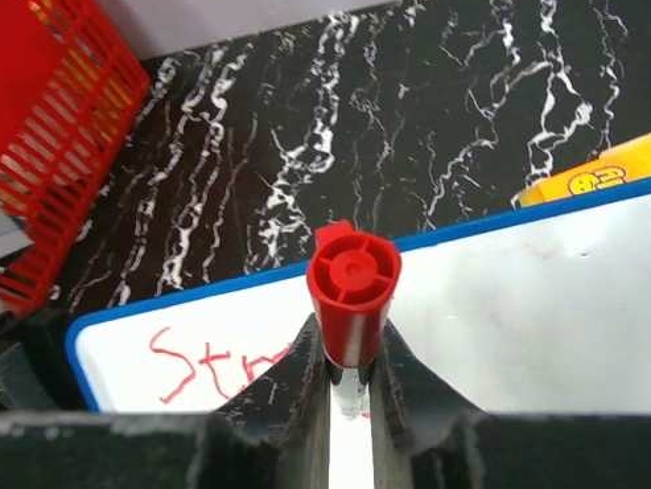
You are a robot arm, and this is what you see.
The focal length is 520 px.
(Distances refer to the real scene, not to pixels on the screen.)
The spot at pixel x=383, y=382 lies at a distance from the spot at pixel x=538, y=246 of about 12 centimeters.
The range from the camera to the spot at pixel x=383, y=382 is 9 centimeters.
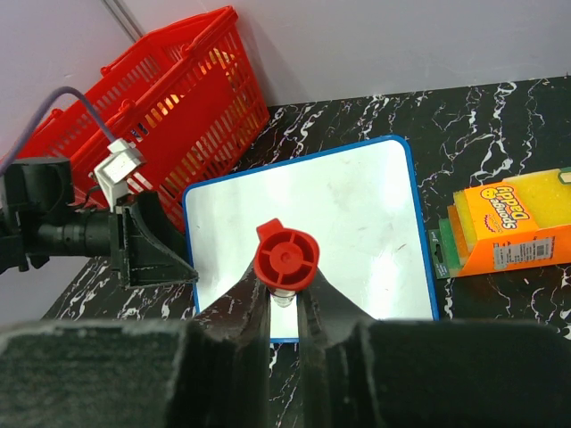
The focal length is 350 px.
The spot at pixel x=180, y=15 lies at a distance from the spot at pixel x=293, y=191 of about 56 centimeters.
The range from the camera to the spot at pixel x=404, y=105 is 63 centimeters.
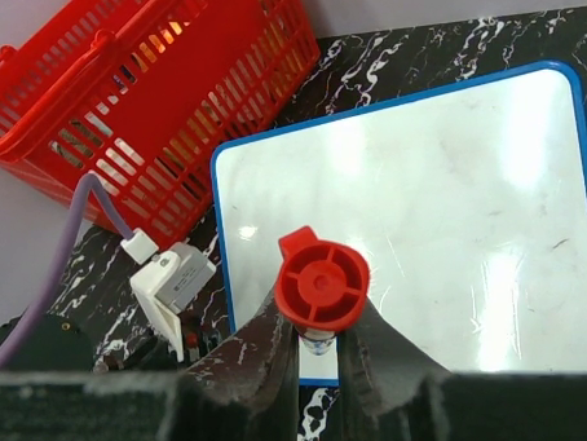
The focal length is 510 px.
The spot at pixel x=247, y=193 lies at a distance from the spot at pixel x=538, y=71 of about 24 centimeters.
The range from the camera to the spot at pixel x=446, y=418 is 3 centimeters.
